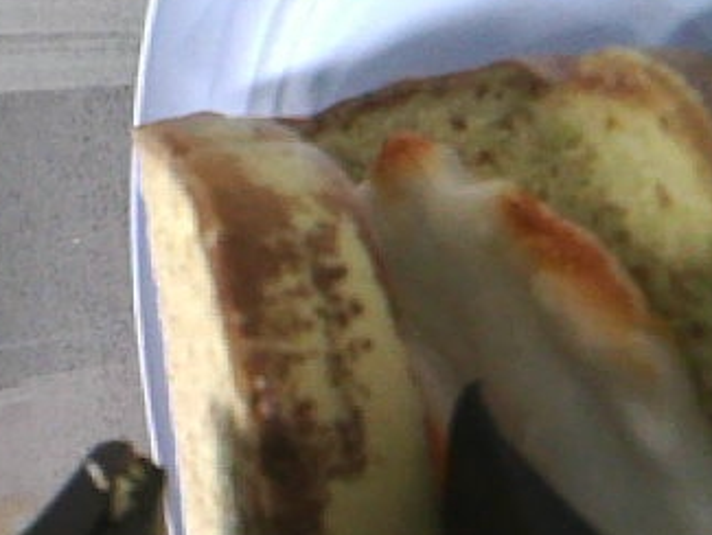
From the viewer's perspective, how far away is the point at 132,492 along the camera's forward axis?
0.329ft

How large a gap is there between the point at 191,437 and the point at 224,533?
2.1 cm

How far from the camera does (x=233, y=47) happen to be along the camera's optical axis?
230 mm

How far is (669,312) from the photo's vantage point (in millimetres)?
116

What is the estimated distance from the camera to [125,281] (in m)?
0.378

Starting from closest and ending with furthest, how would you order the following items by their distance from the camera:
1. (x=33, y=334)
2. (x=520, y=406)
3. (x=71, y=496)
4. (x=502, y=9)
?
(x=71, y=496) < (x=520, y=406) < (x=502, y=9) < (x=33, y=334)

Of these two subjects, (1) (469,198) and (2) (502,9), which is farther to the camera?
(2) (502,9)

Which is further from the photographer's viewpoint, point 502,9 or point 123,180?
point 123,180

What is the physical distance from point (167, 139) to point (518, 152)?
0.144 feet

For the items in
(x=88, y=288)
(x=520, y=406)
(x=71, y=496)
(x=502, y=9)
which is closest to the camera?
(x=71, y=496)

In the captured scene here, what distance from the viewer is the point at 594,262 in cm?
11.9

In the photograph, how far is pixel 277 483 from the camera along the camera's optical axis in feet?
0.332

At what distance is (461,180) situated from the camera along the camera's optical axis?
13.9cm

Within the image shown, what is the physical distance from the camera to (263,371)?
0.102 meters

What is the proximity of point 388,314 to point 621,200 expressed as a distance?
3.2cm

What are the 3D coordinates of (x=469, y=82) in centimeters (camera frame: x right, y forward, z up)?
(1.6, 15.0, 2.6)

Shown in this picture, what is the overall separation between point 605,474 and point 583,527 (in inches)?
1.07

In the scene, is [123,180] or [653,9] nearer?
[653,9]

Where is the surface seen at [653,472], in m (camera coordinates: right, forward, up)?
(0.031, 0.116, -0.021)

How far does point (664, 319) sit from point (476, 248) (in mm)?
24

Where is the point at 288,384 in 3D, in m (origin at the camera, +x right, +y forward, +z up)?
(-0.006, 0.102, -0.011)

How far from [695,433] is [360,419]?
0.035m

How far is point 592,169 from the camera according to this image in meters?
0.127
